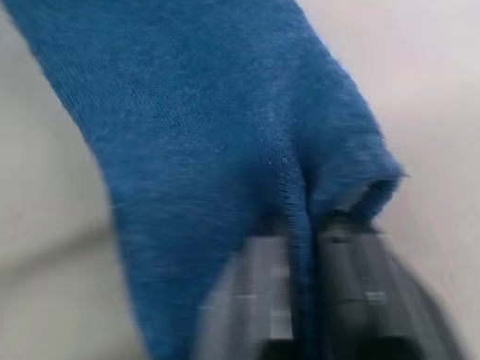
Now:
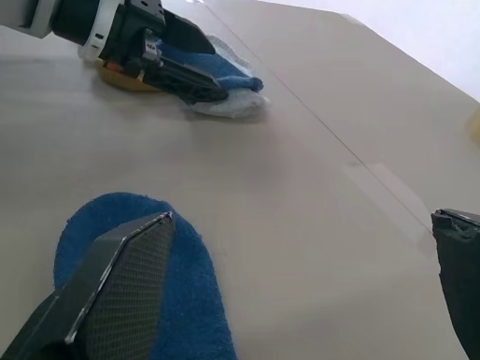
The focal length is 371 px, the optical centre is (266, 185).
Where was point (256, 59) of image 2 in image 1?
out of view
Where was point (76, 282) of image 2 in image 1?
on the gripper
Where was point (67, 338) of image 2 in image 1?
on the gripper
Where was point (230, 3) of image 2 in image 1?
out of view
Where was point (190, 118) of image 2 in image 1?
out of view
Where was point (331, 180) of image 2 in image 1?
out of view
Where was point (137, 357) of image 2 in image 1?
on the gripper
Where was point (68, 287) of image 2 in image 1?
on the gripper
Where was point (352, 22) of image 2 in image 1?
out of view
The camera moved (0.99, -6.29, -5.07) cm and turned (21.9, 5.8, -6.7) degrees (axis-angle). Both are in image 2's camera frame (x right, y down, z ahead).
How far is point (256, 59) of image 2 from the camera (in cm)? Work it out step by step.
Match in image 1: out of view, so can't triangulate
Depth: about 50.5 cm
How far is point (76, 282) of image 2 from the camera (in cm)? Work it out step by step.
Match in image 1: it moves with the camera, so can't triangulate
Depth: about 6.4 cm
